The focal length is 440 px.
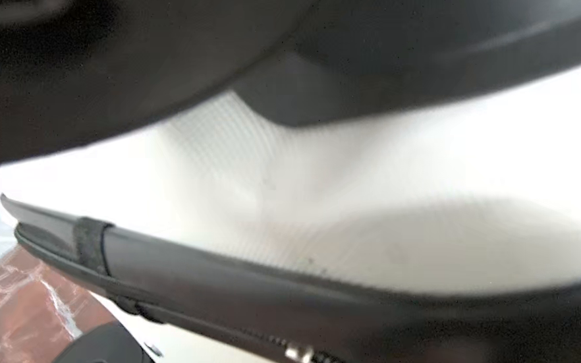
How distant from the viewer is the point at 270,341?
95 mm

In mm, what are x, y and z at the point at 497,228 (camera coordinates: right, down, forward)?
(29, 6, 58)

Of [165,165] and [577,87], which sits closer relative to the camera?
[577,87]

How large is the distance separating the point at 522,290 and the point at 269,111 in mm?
49

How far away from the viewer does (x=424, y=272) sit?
0.06 m

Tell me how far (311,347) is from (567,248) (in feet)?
0.16

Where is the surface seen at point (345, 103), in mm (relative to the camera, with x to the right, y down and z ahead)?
(9, -11, 68)

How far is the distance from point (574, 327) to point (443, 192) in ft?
0.08

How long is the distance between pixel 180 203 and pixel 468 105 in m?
0.07

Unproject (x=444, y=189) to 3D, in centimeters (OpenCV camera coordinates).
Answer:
(2.2, 0.1, 6.0)

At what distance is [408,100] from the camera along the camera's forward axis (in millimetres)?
62

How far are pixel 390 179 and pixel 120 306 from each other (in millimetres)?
113

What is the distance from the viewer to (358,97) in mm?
66

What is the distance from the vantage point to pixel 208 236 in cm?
9.7

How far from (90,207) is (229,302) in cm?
6.1

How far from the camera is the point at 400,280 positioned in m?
0.07

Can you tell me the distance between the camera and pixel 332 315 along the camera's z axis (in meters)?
0.07

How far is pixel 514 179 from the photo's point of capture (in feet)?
0.18

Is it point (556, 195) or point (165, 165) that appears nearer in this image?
point (556, 195)

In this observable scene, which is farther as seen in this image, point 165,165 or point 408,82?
point 165,165

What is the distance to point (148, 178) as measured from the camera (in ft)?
0.36
